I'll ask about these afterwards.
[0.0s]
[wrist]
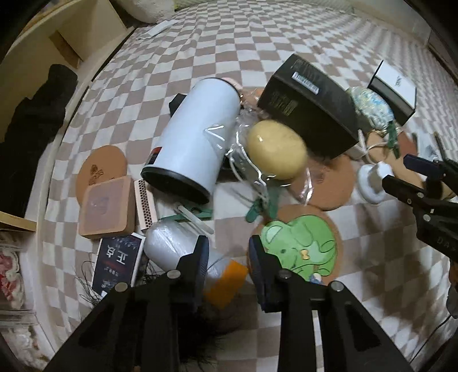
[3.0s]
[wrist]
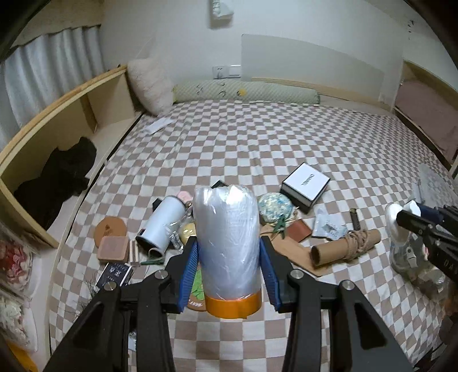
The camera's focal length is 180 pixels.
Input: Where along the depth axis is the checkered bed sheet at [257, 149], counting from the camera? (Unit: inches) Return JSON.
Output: {"answer_in": 23.0}
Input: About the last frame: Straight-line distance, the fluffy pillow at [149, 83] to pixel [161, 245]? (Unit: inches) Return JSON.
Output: {"answer_in": 28.8}
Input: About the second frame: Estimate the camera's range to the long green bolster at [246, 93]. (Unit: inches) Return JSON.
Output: {"answer_in": 34.1}
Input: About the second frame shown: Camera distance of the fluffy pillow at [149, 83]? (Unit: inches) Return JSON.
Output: {"answer_in": 24.9}
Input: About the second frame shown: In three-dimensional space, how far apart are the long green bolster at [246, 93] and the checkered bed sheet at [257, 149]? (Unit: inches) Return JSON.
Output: {"answer_in": 19.8}
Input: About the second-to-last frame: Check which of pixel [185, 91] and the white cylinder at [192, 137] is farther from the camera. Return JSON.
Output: {"answer": "pixel [185, 91]"}
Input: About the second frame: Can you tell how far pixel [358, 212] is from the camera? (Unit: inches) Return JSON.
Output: {"answer_in": 15.5}
